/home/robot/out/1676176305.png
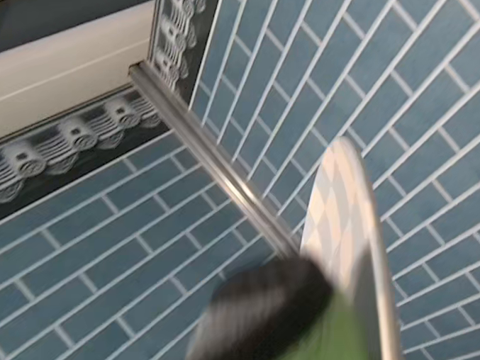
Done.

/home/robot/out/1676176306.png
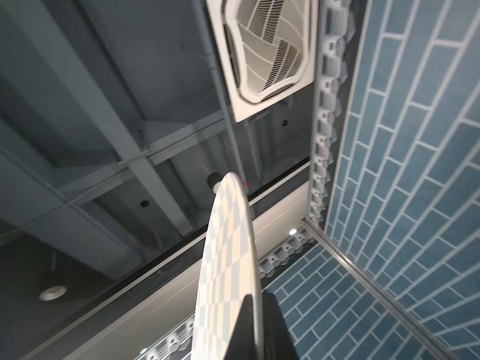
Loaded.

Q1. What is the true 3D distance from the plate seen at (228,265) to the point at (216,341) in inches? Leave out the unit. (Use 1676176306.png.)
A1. 2.6

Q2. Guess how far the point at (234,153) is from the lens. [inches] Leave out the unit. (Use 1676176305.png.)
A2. 35.6

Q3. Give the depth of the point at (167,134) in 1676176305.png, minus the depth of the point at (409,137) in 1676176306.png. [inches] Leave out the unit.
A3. 20.9

